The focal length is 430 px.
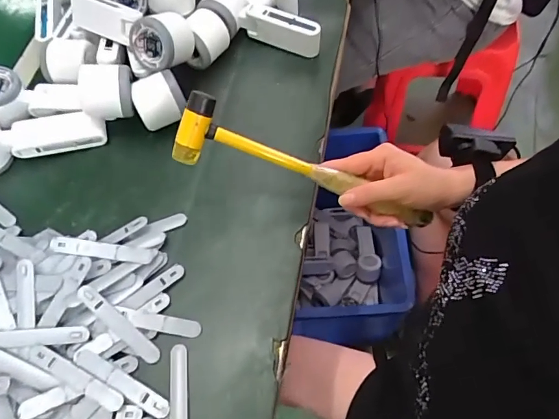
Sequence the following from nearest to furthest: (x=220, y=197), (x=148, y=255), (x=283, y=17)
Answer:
(x=148, y=255) < (x=220, y=197) < (x=283, y=17)

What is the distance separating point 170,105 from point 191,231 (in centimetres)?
15.2

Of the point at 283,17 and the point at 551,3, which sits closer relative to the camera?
the point at 283,17

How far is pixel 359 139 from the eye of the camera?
94.0cm

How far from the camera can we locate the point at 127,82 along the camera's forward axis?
493 millimetres

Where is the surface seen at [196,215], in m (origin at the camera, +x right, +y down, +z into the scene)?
(-0.090, 0.007, 0.466)

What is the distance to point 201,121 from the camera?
0.37 metres

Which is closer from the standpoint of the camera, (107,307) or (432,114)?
(107,307)

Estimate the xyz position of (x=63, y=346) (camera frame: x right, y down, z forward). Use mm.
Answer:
(-195, 124, 389)

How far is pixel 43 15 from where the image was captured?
0.60m

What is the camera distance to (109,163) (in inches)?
20.09

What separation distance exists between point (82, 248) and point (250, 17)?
0.35 metres

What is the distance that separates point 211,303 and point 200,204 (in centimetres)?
11.2

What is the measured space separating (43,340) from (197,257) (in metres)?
0.16

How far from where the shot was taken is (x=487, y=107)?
1.04 meters

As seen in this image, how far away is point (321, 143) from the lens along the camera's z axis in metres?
0.49

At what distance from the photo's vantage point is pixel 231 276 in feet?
1.44

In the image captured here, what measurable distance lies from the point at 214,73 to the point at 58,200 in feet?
0.81

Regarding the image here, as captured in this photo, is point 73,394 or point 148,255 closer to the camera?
point 73,394

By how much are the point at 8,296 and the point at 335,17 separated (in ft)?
1.68

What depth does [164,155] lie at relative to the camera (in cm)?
50.1

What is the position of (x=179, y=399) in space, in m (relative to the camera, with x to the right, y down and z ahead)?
(-0.086, 0.164, 0.370)

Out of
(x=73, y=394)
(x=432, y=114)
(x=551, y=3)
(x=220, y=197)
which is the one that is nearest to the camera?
(x=73, y=394)
